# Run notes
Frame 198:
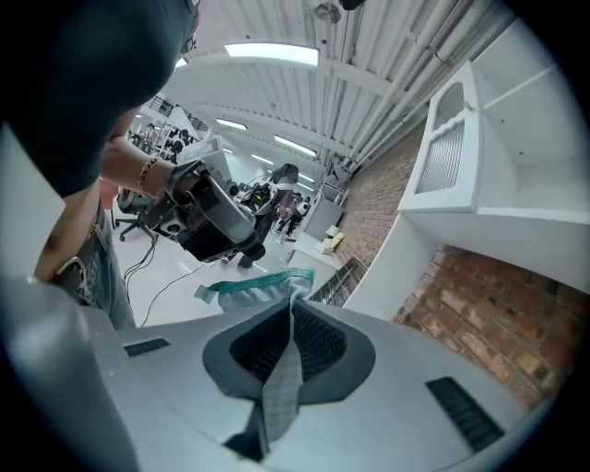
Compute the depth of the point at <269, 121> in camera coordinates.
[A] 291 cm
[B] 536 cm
[A] 291 cm
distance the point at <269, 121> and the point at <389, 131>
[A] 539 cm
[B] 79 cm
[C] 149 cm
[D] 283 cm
[D] 283 cm
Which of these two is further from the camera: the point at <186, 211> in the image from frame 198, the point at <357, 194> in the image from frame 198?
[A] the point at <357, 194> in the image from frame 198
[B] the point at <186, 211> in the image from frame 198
[A] the point at <357, 194> in the image from frame 198
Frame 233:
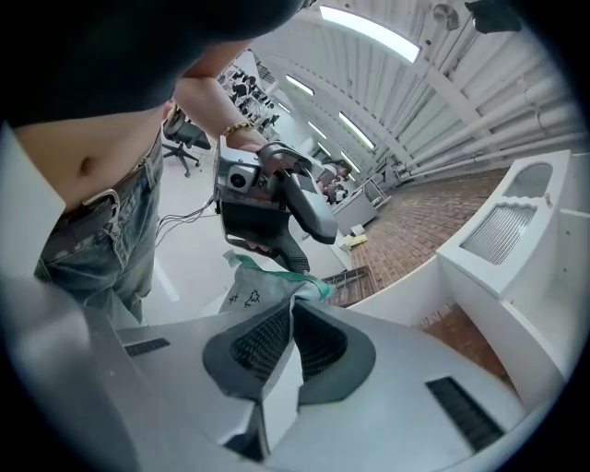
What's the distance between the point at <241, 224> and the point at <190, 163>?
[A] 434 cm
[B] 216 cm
[B] 216 cm
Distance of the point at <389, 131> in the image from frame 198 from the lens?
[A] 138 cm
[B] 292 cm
[A] 138 cm
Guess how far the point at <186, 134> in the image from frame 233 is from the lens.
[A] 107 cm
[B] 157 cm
[A] 107 cm
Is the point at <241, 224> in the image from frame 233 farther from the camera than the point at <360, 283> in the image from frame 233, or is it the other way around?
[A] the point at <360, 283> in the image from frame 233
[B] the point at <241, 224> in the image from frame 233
[A] the point at <360, 283> in the image from frame 233
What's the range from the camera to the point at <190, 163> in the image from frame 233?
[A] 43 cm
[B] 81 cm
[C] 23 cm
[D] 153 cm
[D] 153 cm
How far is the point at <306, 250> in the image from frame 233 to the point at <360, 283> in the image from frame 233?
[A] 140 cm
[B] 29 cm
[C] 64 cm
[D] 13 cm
[C] 64 cm
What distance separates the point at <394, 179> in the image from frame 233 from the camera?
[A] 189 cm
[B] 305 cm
[B] 305 cm
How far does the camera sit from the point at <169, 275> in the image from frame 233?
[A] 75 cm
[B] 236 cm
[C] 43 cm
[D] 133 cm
[A] 75 cm
